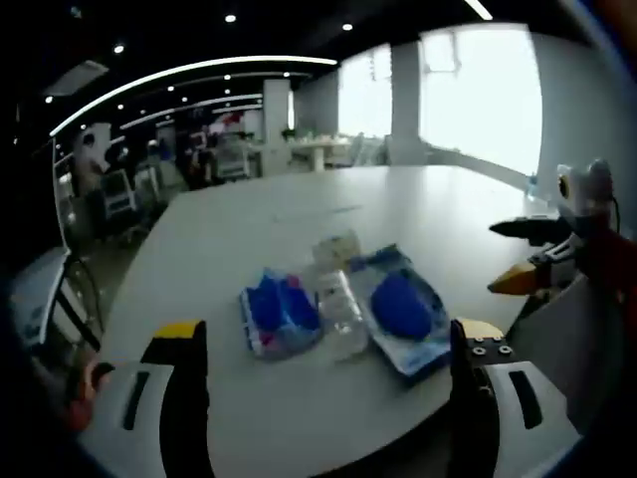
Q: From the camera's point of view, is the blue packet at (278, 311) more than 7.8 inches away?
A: yes
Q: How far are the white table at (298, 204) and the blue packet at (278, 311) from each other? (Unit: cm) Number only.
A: 50.3
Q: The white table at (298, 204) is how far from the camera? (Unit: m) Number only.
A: 0.719
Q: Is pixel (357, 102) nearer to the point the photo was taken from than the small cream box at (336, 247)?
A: no
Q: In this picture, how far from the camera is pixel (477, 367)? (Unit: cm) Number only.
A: 5.4
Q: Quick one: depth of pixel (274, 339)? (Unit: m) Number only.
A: 0.239
